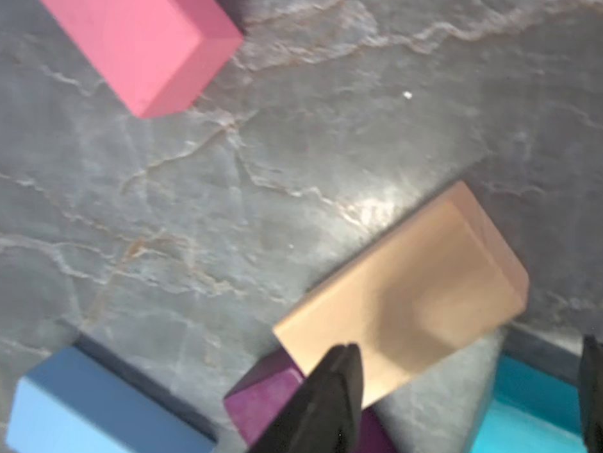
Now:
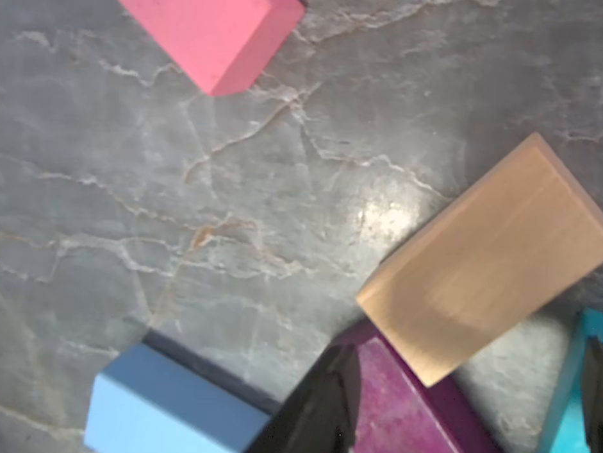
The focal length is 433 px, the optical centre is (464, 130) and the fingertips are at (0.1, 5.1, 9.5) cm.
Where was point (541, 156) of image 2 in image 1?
[466, 205]
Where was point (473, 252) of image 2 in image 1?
[395, 290]
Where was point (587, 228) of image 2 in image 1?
[506, 279]
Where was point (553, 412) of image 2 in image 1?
[465, 450]
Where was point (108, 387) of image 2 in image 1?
[31, 390]
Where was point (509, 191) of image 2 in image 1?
[433, 235]
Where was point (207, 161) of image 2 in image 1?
[143, 175]
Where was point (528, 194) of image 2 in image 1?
[451, 239]
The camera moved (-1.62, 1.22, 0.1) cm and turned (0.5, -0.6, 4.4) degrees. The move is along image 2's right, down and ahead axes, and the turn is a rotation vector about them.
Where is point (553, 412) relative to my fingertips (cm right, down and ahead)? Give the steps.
Match in image 1: (465, 450)
Lens distortion: small
Without the rotation = (465, 450) rotated by (-0.5, 0.6, -4.4) degrees = (494, 455)
Parallax in x = 494 - 553 = -59 px
Pixels from centre = 494 - 464 = 30 px
Depth = (focal length · move right - pixels from centre · move ahead) / parallax = (433 · (-1.62) - 30 · 0.1) / (-59) = (-701.46 - 3) / (-59) = -704.46 / (-59) = 11.9 cm
Right of the camera ≈ 2.5 cm
Down from the camera ≈ 7.2 cm
From the fingertips = (right, down, depth) - fingertips = (2.5, 7.2, 11.9) - (0.1, 5.1, 9.5) = (2.4, 2.1, 2.4) cm
Would closing now pinch that exact spot? no
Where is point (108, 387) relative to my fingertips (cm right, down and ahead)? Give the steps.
Match in image 1: (31, 390)
Lens distortion: small
Without the rotation = (31, 390) rotated by (-0.5, 0.6, -4.4) degrees = (59, 425)
Parallax in x = 59 - 108 = -49 px
Pixels from centre = 59 - 464 = -405 px
Depth = (focal length · move right - pixels from centre · move ahead) / parallax = (433 · (-1.62) - (-405) · 0.1) / (-49) = (-701.46 - (-40.5)) / (-49) = -660.96 / (-49) = 13.5 cm
Right of the camera ≈ -11.1 cm
Down from the camera ≈ 7.5 cm
From the fingertips = (right, down, depth) - fingertips = (-11.1, 7.5, 13.5) - (0.1, 5.1, 9.5) = (-11.2, 2.4, 4.0) cm
Would closing now pinch that exact spot? no
